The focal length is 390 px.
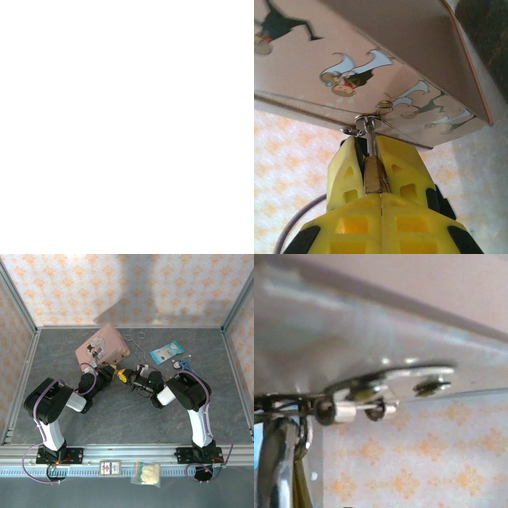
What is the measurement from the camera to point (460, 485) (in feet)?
2.560

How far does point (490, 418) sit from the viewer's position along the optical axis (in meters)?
0.843

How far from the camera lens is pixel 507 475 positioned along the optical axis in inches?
30.98

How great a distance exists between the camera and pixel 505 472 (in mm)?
789

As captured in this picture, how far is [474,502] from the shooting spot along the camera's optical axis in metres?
0.764

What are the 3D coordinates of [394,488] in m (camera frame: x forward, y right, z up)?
(0.781, 0.026, -0.216)

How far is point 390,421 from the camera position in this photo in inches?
33.50

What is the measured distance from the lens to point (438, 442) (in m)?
0.823

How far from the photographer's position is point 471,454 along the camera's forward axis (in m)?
0.809

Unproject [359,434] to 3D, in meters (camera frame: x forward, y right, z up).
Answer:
(0.841, -0.048, -0.115)

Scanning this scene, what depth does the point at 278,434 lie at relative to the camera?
59 mm

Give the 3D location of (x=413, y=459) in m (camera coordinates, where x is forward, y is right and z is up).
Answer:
(0.809, 0.064, -0.161)
